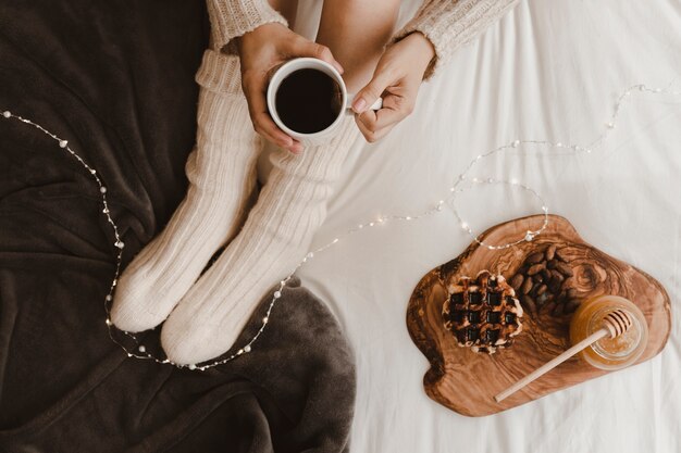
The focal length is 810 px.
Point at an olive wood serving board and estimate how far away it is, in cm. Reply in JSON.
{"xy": [540, 326], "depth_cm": 88.3}
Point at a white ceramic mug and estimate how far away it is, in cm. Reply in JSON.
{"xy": [324, 70], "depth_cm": 68.5}
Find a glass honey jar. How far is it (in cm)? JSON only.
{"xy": [609, 345], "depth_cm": 81.2}
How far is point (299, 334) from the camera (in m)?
0.934
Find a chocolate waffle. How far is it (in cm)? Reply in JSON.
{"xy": [482, 312], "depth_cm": 85.4}
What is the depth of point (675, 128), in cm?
92.2
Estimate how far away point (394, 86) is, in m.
0.765
